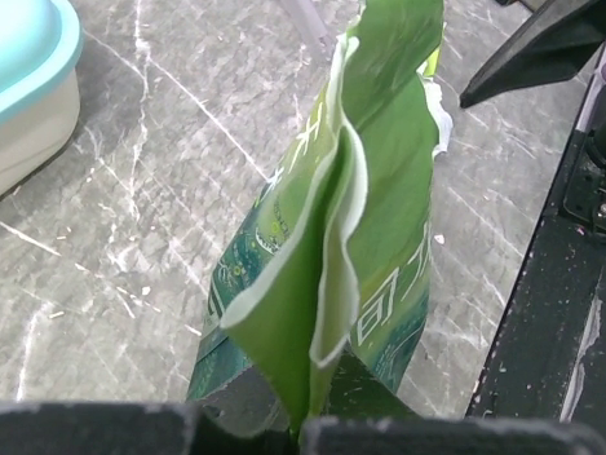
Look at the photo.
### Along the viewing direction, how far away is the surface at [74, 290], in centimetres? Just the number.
39.2

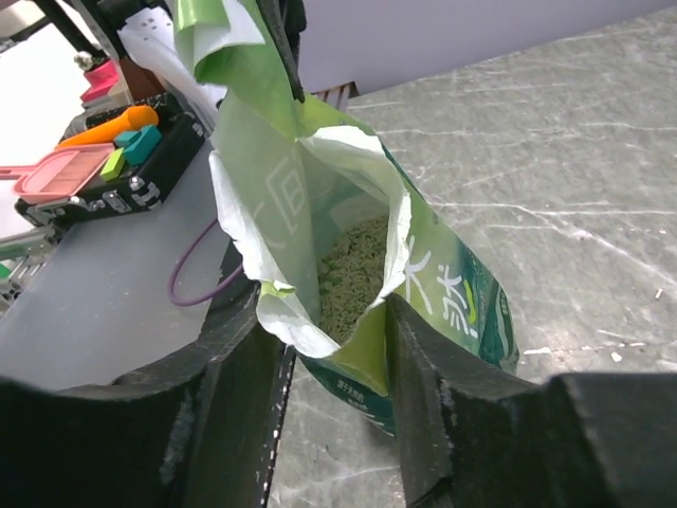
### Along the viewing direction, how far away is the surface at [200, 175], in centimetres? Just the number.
69.4

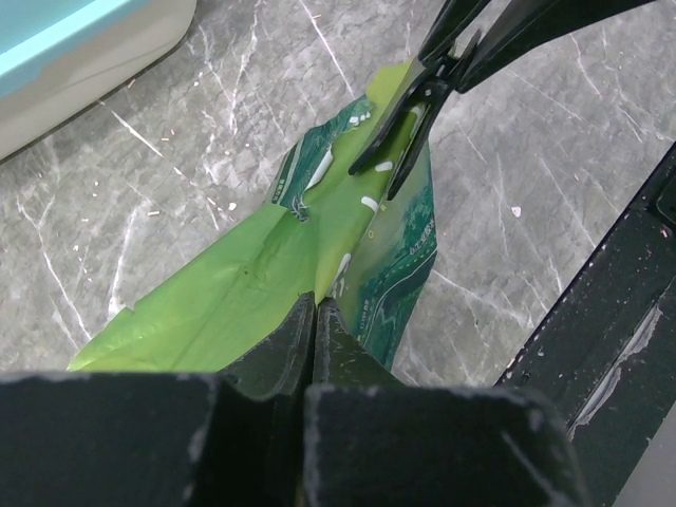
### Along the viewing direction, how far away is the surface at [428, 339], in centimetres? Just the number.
33.1

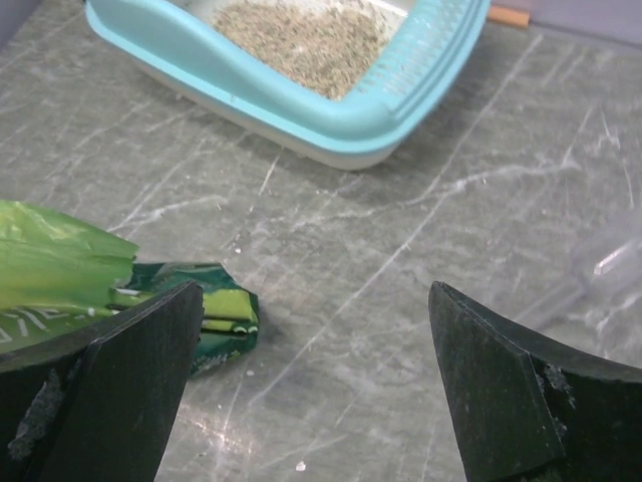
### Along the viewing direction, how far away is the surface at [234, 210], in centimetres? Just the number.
49.6

